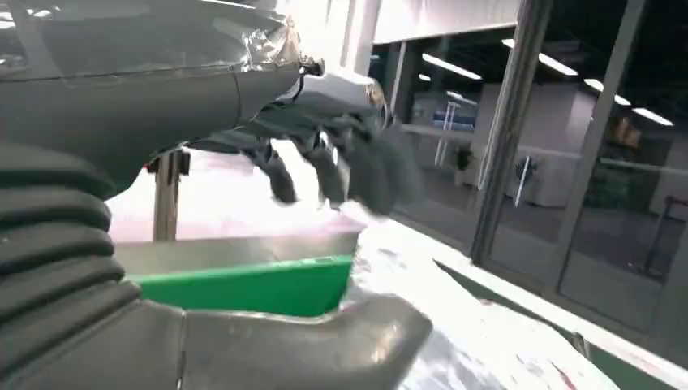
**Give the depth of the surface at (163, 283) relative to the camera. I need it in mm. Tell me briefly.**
274 millimeters from the camera.

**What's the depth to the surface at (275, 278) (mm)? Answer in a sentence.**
It's 326 millimeters away.

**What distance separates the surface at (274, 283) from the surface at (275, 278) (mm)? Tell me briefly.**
Just about 5 millimeters.

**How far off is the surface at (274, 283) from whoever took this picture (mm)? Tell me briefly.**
Estimated at 325 millimeters.

